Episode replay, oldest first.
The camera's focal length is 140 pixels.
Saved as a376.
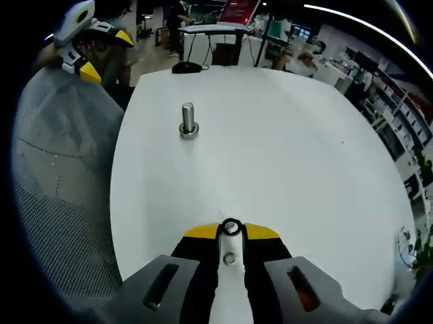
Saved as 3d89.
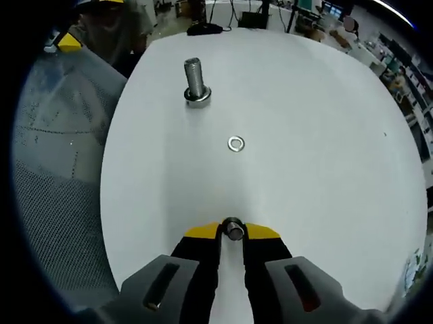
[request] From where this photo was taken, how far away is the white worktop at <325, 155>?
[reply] 17 cm
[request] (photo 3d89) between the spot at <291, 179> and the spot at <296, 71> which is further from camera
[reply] the spot at <296, 71>
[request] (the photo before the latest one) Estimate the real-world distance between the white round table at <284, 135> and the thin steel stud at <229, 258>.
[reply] 28 cm
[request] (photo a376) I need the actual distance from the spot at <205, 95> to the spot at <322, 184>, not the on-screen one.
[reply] 37 cm
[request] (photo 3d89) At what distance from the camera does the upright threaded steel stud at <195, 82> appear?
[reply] 15 cm
